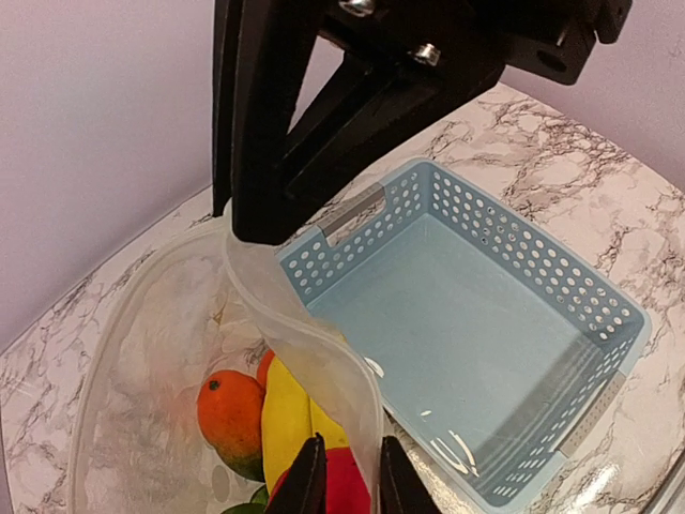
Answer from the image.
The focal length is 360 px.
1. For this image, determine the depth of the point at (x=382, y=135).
8.5 cm.
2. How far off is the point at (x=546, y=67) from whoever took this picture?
6.7 cm.
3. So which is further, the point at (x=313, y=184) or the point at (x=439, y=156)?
The point at (x=439, y=156).
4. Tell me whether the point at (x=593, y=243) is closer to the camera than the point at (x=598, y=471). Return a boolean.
False
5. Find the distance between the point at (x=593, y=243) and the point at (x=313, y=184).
41.7 cm.
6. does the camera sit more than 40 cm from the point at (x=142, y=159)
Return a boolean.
True
